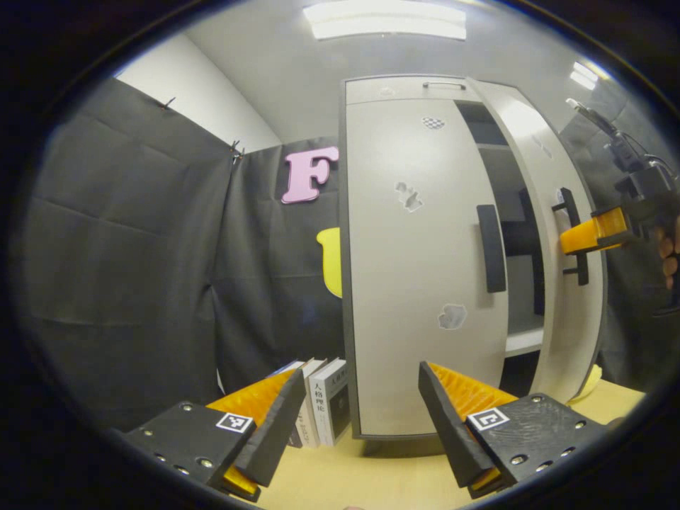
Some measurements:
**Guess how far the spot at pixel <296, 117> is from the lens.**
~2432 mm.

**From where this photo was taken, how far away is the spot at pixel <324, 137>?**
~1082 mm.

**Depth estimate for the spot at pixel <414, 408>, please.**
~298 mm.

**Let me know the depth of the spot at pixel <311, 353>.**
~864 mm.

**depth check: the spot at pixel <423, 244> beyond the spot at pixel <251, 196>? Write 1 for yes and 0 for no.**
0

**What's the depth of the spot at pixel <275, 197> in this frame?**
~1035 mm.

